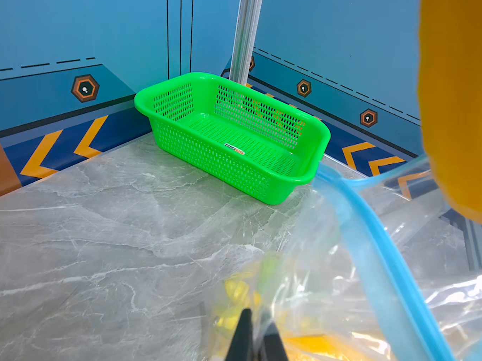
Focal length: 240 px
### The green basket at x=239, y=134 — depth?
about 62.5 cm

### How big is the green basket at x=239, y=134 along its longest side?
about 36.8 cm

